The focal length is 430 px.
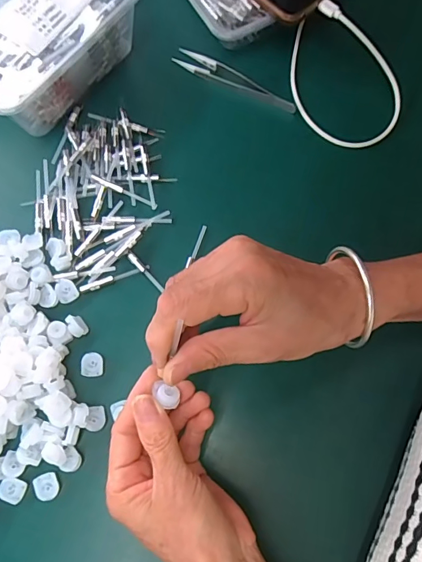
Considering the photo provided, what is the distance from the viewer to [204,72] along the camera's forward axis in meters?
0.43

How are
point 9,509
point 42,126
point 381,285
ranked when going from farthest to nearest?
point 42,126
point 9,509
point 381,285

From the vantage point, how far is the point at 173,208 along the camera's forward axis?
38.6 centimetres

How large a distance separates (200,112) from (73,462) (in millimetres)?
326

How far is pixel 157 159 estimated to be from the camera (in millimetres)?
398

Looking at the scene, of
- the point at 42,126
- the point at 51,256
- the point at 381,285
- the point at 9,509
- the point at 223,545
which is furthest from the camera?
the point at 42,126

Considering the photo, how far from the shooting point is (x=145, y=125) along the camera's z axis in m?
0.41

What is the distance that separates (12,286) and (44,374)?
0.08 meters

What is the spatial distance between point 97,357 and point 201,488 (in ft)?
0.47

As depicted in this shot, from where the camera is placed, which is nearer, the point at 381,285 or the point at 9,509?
the point at 381,285

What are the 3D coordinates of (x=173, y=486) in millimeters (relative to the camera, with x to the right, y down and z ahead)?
(-21, 116, 234)

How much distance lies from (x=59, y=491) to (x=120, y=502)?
0.311 ft

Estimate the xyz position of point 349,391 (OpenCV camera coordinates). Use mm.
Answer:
(108, 87, 334)

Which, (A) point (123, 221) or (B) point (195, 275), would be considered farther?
(A) point (123, 221)

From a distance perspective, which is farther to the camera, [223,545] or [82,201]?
[82,201]

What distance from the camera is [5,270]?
351 mm

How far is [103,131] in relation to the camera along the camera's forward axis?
40.2 centimetres

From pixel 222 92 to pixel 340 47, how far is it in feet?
0.37

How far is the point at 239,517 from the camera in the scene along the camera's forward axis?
0.848 ft

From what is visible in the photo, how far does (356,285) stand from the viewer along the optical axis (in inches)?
9.90

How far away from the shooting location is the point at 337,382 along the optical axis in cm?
33.6

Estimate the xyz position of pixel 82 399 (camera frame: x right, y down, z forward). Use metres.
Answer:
(-0.101, 0.093, 0.330)
